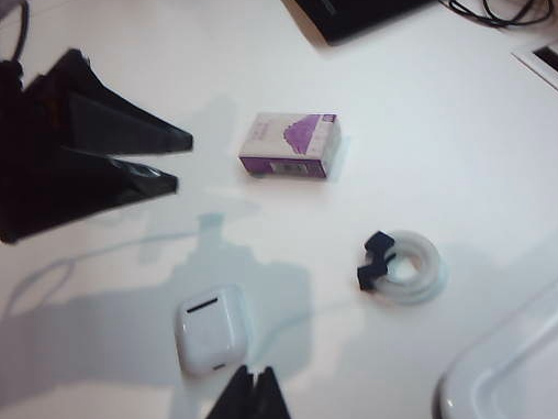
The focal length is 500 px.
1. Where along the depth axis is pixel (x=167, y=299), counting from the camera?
Looks like 38.1 cm.
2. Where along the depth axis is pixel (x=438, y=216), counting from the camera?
Looks like 36.0 cm.
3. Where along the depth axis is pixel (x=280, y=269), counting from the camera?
Looks like 36.9 cm.
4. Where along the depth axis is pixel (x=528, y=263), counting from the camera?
Looks like 31.8 cm.
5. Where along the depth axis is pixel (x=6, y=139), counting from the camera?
Looks like 23.4 cm.
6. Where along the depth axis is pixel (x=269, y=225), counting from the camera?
Looks like 39.8 cm.
